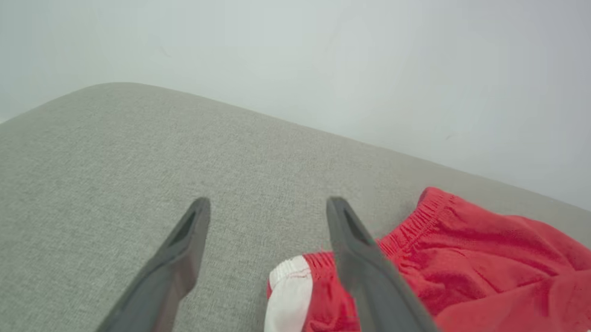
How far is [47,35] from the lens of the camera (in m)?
0.561

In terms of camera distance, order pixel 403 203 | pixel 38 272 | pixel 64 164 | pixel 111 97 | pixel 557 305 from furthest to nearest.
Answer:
pixel 111 97 > pixel 403 203 > pixel 64 164 > pixel 557 305 > pixel 38 272

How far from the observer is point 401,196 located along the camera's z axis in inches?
12.42

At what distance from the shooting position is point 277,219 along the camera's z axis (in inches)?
9.35

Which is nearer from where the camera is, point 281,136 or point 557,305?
point 557,305

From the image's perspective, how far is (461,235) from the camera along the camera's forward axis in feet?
0.793

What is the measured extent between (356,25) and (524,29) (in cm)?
26.2

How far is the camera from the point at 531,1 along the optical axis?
19.17 inches

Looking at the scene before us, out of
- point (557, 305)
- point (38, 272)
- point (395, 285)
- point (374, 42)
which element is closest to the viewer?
point (395, 285)

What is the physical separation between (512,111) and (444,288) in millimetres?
493

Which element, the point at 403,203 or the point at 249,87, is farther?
the point at 249,87

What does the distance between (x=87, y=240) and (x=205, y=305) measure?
9.5 centimetres

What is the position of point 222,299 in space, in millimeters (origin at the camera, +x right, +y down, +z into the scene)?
(-46, 84, 170)

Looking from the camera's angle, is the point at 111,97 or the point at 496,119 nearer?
the point at 111,97

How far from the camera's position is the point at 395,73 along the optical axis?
545 mm

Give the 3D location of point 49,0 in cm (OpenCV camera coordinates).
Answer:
(-47.7, -32.6, 53.2)

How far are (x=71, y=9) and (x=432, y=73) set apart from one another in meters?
0.683

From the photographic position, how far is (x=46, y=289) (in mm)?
147

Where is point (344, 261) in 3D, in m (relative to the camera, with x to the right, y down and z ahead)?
(0.014, 0.028, 0.084)

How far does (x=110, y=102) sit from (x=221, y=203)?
24.0 cm

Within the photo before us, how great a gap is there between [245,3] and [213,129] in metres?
0.287

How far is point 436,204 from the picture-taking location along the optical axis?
0.254 m

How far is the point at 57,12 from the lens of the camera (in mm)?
540
